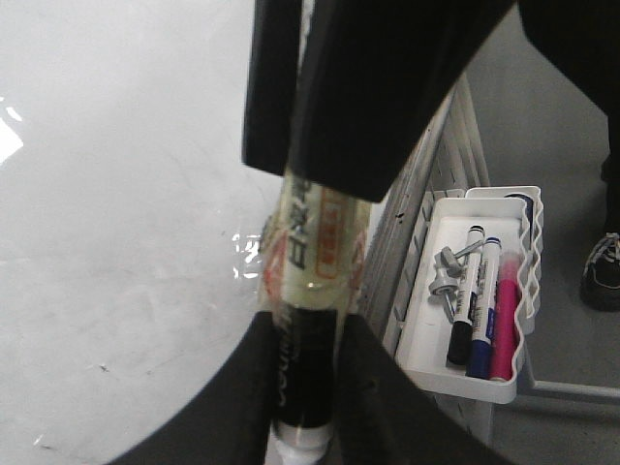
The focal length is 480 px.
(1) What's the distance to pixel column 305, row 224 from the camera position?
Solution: 4.0 inches
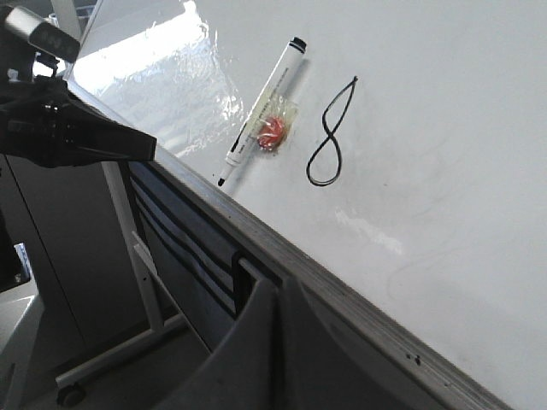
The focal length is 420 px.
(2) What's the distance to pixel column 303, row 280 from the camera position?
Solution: 11.5 inches
